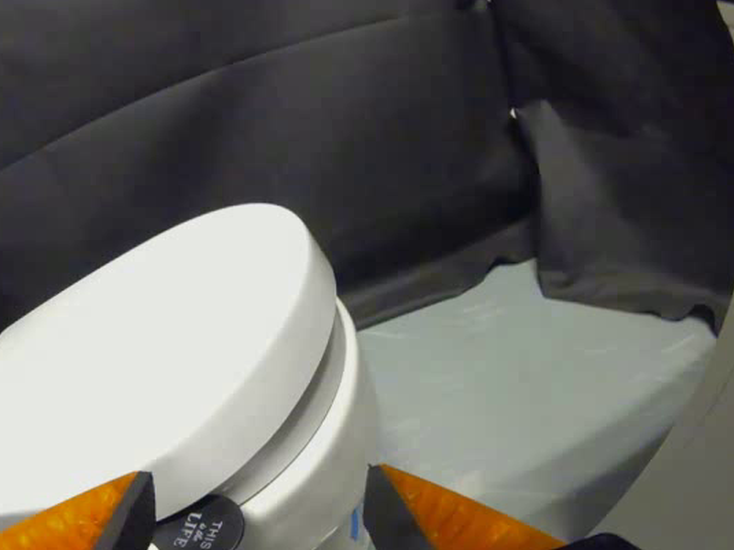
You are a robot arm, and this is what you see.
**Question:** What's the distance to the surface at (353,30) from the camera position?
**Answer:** 72.2 centimetres

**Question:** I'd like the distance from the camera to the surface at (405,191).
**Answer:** 93.0 centimetres

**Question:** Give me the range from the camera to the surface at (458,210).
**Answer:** 99.9 centimetres

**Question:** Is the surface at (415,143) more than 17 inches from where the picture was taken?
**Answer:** yep

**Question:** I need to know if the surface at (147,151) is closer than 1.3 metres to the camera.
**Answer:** yep

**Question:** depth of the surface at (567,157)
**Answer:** 83.5 centimetres

